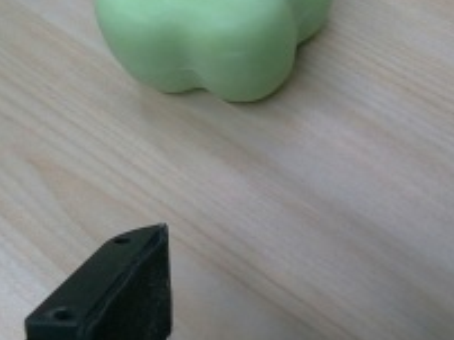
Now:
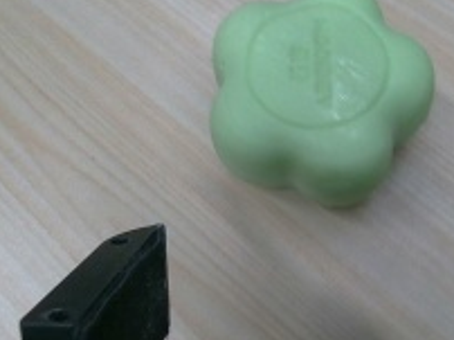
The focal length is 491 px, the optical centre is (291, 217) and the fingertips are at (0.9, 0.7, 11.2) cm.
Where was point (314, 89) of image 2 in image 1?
out of view
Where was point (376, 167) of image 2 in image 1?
[271, 33]
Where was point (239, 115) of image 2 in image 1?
out of view
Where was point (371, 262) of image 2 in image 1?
[295, 158]
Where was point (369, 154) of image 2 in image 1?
[260, 15]
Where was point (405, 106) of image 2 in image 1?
out of view
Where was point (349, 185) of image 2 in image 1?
[245, 56]
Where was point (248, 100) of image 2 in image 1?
out of view
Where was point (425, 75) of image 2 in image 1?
out of view
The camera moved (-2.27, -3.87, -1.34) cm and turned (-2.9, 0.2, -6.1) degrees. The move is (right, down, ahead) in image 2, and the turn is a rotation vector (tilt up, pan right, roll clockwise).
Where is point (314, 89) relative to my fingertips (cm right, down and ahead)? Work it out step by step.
Match in image 1: out of view, so can't triangulate
Depth by eye ≈ 13.1 cm
Right of the camera = (x − centre x) × depth ÷ focal length = (314 − 291) × 13.1 ÷ 491 = 0.6 cm
Down from the camera = (y − centre y) × depth ÷ focal length = (89 − 217) × 13.1 ÷ 491 = -3.4 cm
From the fingertips = (right, down, depth) − fingertips = (0.6, -3.4, 13.1) − (0.9, 0.7, 11.2) = (-0.3, -4.1, 1.9) cm
Would closing now pinch that exact spot? no
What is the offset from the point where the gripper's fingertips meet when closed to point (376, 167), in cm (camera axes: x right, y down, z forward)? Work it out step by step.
Match in image 1: (271, 33)
Lens distortion: small
Without the rotation = (271, 33) rotated by (2.9, -0.2, 6.1) degrees = (290, 3)
Parallax in y = 3 − 167 = -164 px
Pixels from centre = 3 − 217 = -214 px
Depth = (focal length × move down − pixels from centre × move ahead) ÷ parallax = (491 × (-3.87) − (-214) × (-1.34)) ÷ (-164) = (-1900.17 − 286.76) ÷ (-164) = -2186.93 ÷ (-164) = 13.3 cm
Right of the camera = (x − centre x) × depth ÷ focal length = (376 − 291) × 13.3 ÷ 491 = 2.3 cm
Down from the camera = (y − centre y) × depth ÷ focal length = (167 − 217) × 13.3 ÷ 491 = -1.4 cm
From the fingertips = (right, down, depth) − fingertips = (2.3, -1.4, 13.3) − (0.9, 0.7, 11.2) = (1.4, -2.1, 2.1) cm
Would closing now pinch that exact spot? no
